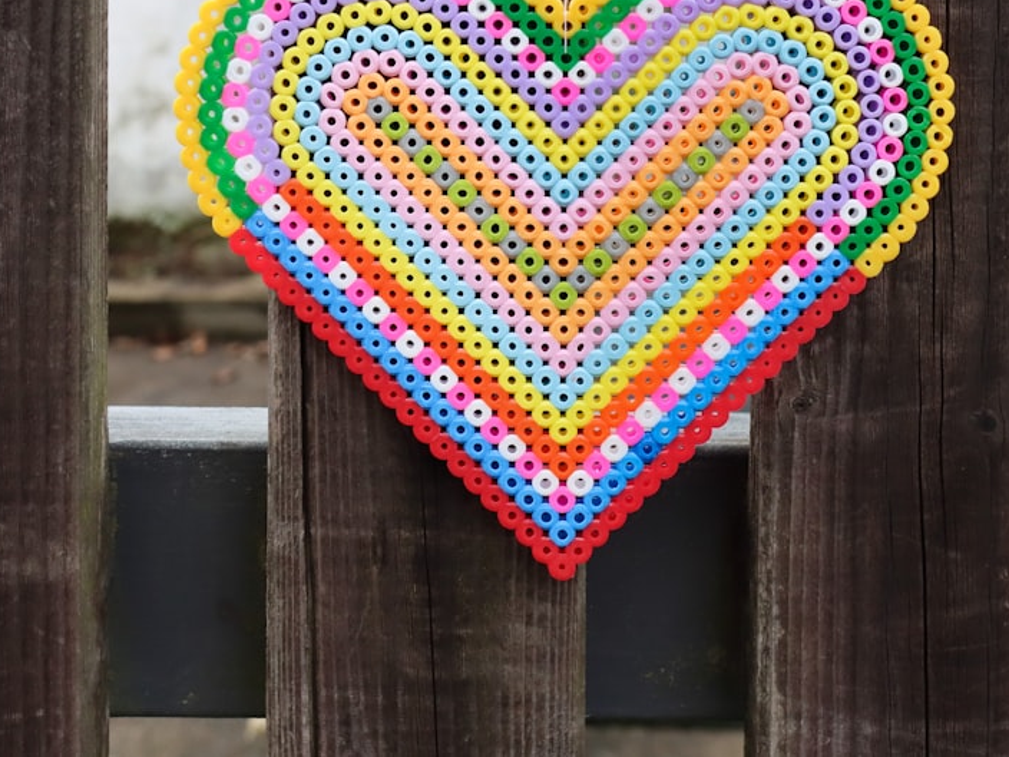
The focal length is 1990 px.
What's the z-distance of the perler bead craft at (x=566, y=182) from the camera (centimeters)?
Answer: 42.6 centimeters
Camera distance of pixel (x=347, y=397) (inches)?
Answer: 16.9 inches
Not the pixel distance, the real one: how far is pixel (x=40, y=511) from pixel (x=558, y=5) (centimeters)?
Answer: 15.5 centimeters
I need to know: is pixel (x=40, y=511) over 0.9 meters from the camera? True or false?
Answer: false
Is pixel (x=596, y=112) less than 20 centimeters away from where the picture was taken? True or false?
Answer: false
